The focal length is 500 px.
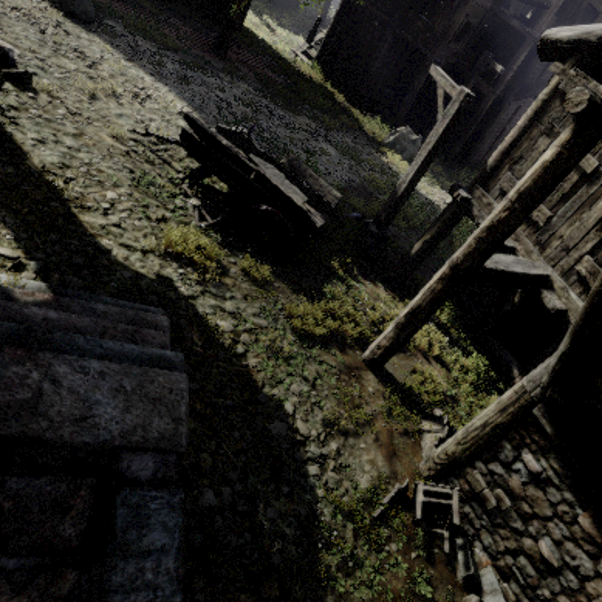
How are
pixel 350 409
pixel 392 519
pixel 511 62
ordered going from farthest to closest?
pixel 511 62, pixel 350 409, pixel 392 519

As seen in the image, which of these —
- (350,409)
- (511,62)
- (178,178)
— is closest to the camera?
(350,409)

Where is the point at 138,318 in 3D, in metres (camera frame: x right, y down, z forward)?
(-1.93, 0.21, 6.26)

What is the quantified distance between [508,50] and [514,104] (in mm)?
2693

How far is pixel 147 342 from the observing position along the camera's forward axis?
567 centimetres

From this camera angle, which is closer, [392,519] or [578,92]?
[578,92]

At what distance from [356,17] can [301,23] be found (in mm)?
12378

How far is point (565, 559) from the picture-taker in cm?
560

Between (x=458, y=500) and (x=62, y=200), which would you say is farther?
(x=62, y=200)

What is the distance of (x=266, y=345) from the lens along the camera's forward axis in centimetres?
778

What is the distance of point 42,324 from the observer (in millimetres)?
5261

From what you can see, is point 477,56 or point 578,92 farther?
point 477,56

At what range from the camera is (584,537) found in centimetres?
544

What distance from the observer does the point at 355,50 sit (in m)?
23.2

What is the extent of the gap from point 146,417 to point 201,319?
3162mm

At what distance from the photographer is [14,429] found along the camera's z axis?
3.76 metres

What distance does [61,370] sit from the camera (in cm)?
424

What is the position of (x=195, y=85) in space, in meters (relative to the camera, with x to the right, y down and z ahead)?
(-3.02, -6.32, 15.26)

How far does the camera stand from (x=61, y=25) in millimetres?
13604

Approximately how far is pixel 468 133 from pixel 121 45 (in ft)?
52.0

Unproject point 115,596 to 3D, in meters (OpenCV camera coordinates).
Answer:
(-1.15, 1.87, 3.22)

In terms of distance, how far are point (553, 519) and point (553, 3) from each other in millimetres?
22253

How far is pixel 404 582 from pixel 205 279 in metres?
5.30
